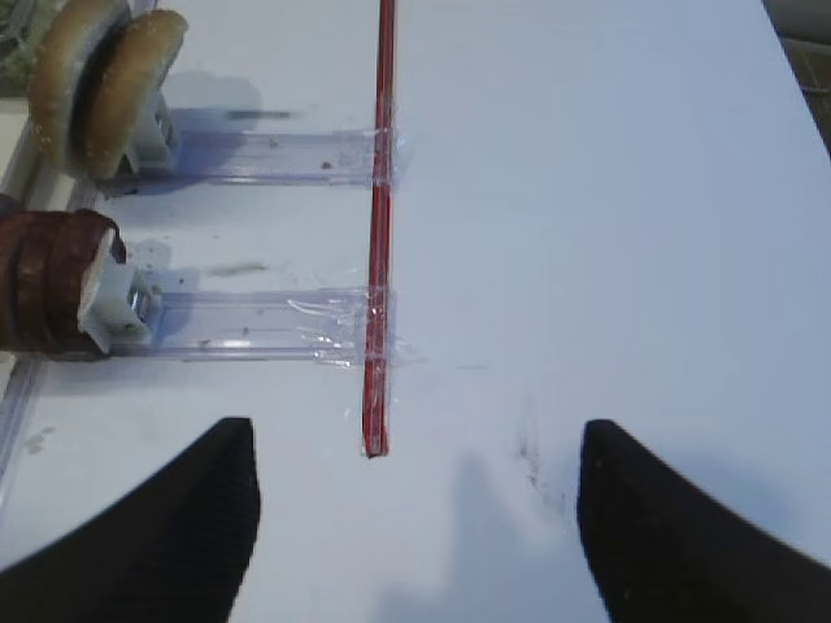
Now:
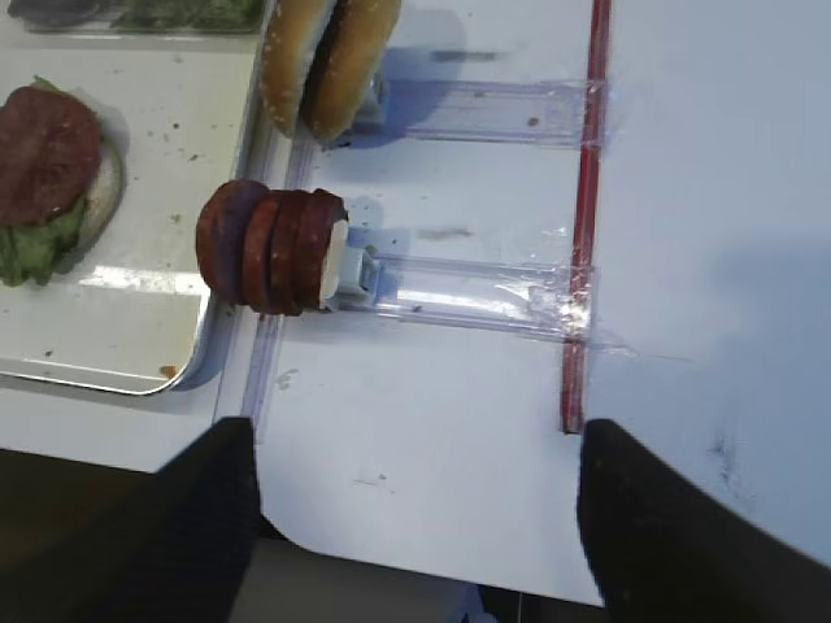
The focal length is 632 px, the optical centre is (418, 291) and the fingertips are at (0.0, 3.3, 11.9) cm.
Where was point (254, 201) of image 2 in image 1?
[4, 213]
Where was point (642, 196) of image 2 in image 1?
[430, 224]
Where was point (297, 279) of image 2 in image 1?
[51, 296]
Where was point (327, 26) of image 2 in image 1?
[100, 42]
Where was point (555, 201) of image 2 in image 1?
[349, 234]
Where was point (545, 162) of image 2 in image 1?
[339, 201]
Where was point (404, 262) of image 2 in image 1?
[191, 299]
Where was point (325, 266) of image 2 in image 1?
[86, 280]
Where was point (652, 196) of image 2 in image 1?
[440, 224]
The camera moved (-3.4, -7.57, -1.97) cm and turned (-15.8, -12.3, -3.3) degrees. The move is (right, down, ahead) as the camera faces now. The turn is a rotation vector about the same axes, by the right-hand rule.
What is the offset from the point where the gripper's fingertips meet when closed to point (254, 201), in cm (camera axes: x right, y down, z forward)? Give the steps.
Match in image 1: (4, 213)
Lens distortion: small
Corrected for the turn = (4, 213) rotated by (15.8, 12.3, 3.3) degrees = (164, 24)
Parallax in y = 24 - 201 = -177 px
Pixels from centre = 24 - 291 = -267 px
Depth = (focal length * move down - pixels from centre * move ahead) / parallax = (632 * (-7.57) - (-267) * (-1.97)) / (-177) = (-4784.24 - 525.99) / (-177) = -5310.23 / (-177) = 30.0 cm
Right of the camera = (x - centre x) * depth / focal length = (254 - 418) * 30.0 / 632 = -7.8 cm
Down from the camera = (y - centre y) * depth / focal length = (201 - 291) * 30.0 / 632 = -4.3 cm
Offset = (right, down, depth) - fingertips = (-7.8, -4.3, 30.0) - (0.0, 3.3, 11.9) = (-7.8, -7.6, 18.1) cm
Would closing now pinch that exact spot? no
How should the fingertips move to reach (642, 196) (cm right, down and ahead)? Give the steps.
Match in image 1: (430, 224)
Lens distortion: small
Corrected for the turn = (430, 224) rotated by (15.8, 12.3, 3.3) degrees = (585, 37)
Parallax in y = 37 - 196 = -159 px
Pixels from centre = 37 - 291 = -254 px
Depth = (focal length * move down - pixels from centre * move ahead) / parallax = (632 * (-7.57) - (-254) * (-1.97)) / (-159) = (-4784.24 - 500.38) / (-159) = -5284.62 / (-159) = 33.2 cm
Right of the camera ~ 11.6 cm
Down from the camera ~ -5.0 cm
Offset = (right, down, depth) - fingertips = (11.6, -5.0, 33.2) - (0.0, 3.3, 11.9) = (11.6, -8.3, 21.3) cm
Would closing now pinch that exact spot? no
